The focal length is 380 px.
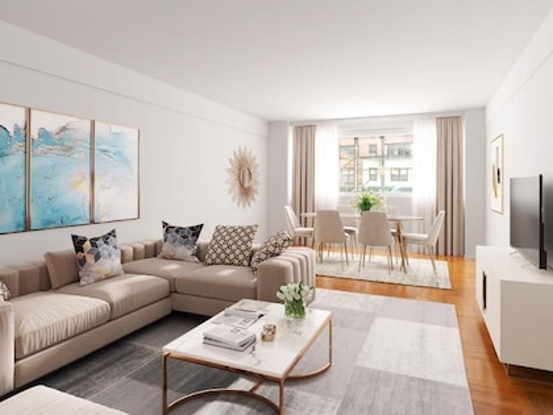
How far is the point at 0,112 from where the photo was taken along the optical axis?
297 cm

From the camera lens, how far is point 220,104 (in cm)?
593

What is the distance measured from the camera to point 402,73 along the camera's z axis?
168 inches

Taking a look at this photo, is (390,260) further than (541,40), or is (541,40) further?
(390,260)

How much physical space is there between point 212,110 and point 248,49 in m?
2.28

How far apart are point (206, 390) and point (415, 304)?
248 cm

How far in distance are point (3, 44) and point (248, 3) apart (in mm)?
2015

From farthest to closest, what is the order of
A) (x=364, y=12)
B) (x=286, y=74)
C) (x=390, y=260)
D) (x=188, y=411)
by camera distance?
1. (x=390, y=260)
2. (x=286, y=74)
3. (x=364, y=12)
4. (x=188, y=411)

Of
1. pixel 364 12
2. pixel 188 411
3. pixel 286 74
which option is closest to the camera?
pixel 188 411

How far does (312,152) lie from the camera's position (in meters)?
7.52

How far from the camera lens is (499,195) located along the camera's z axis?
470 centimetres

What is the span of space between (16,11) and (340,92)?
3768 millimetres

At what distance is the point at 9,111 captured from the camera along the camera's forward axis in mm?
3034

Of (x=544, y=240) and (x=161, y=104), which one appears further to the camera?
(x=161, y=104)

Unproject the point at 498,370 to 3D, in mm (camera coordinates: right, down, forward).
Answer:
(1496, 1093, 2614)

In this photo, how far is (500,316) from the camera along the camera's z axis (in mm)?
2468

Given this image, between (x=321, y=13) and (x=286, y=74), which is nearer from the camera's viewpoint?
(x=321, y=13)

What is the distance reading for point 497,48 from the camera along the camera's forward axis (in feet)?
11.5

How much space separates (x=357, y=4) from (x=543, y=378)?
282cm

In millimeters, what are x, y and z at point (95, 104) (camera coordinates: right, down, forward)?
(-1861, -1063, 3810)

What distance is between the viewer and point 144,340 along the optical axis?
10.1 ft

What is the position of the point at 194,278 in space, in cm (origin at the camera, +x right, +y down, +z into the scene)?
(-73, 62, 340)

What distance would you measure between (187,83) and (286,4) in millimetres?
2442
